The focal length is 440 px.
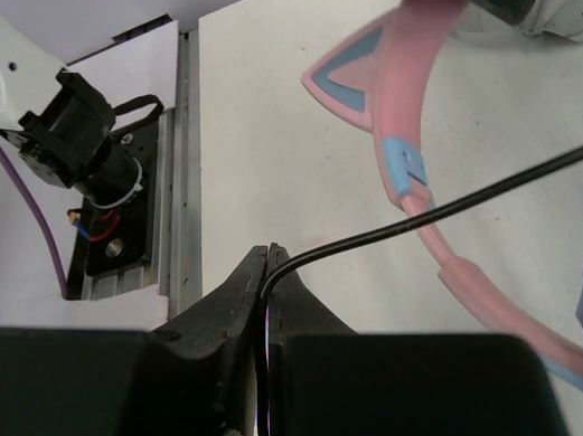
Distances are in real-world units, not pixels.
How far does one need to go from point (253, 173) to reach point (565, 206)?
264mm

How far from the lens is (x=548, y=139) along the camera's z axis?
34.3cm

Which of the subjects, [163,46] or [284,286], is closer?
[284,286]

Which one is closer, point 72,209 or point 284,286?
point 284,286

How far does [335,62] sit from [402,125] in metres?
0.04

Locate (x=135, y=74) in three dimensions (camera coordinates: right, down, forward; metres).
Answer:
(-0.214, -0.198, 0.594)

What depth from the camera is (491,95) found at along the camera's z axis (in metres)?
0.38

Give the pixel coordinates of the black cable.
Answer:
[466,204]

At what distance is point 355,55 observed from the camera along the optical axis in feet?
0.59

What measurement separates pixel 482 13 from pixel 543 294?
9.41 inches

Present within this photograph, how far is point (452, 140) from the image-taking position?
373 mm

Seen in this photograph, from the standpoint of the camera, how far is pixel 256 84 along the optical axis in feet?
1.64

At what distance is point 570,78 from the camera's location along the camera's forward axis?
0.36 meters

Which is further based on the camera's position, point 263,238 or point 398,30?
point 263,238

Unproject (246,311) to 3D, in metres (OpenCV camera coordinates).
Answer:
(-0.009, 0.019, 0.088)

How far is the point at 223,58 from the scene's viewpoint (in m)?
0.55

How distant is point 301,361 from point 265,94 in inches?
18.77

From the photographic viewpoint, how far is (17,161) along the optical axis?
58.5cm
